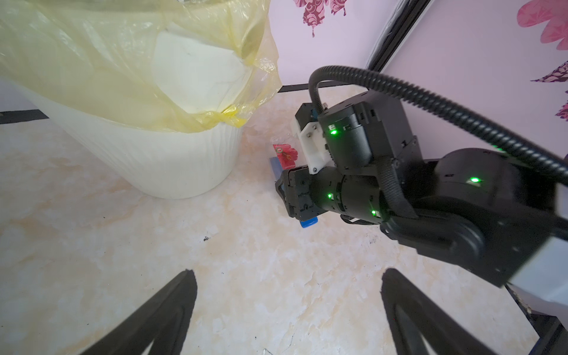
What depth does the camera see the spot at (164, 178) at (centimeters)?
About 27.3 cm.
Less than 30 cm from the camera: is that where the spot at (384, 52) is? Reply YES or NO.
NO
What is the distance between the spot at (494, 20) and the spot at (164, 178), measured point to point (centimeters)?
It comes to 69.3 cm.
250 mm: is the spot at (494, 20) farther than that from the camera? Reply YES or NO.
YES
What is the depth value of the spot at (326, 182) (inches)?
Close to 9.7 in.
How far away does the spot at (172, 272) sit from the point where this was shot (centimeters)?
I'd say 30.5 cm.
